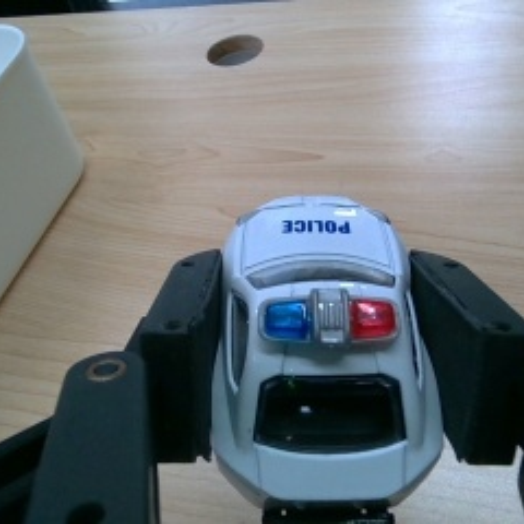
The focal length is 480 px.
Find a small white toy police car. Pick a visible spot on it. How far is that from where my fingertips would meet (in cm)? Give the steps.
Where the fingertips would meet: pixel (311, 289), depth ≈ 11.2 cm
Small white toy police car: pixel (328, 420), depth ≈ 7.7 cm
Ahead = object depth - fingertip depth = 7.7 - 11.2 = -3.5 cm
Right of the fingertips ≈ 0.0 cm
Down from the fingertips ≈ 1.9 cm
Total distance = sqrt(ahead^2 + right^2 + down^2) = sqrt((-3.5)^2 + 0.0^2 + 1.9^2) = 4.0 cm
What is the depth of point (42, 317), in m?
0.262
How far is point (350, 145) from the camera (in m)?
0.309
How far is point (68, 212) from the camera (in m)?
0.312
